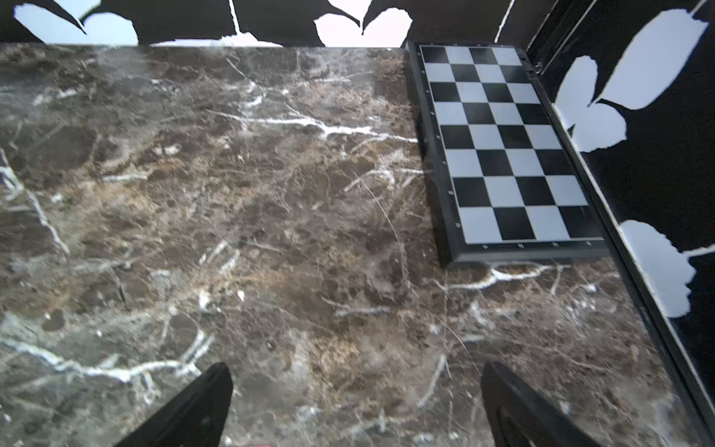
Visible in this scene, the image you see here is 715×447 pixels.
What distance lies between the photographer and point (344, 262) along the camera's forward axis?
0.236m

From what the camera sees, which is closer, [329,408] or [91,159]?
[329,408]

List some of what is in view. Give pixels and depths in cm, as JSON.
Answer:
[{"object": "black-and-grey checkerboard", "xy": [503, 155], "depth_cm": 26.1}]

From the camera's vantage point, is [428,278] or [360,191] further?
[360,191]

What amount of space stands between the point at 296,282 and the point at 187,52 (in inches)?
13.23

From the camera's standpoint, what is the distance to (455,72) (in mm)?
310

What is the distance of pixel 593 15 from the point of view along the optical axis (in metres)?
0.347

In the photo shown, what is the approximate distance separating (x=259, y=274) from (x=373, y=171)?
0.506 feet

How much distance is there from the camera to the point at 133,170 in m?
0.261

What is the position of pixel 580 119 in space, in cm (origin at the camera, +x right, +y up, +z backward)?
(33.3, 15.2, -36.8)

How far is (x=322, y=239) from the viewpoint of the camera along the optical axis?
24.3 cm

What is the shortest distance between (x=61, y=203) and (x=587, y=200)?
0.509 meters

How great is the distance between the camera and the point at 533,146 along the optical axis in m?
0.268

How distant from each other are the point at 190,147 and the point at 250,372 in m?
0.228

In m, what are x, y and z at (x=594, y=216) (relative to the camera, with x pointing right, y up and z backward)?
(0.227, 0.012, -0.236)

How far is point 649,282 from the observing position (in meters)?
0.286

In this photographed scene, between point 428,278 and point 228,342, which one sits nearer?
point 228,342

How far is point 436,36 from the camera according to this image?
0.379m
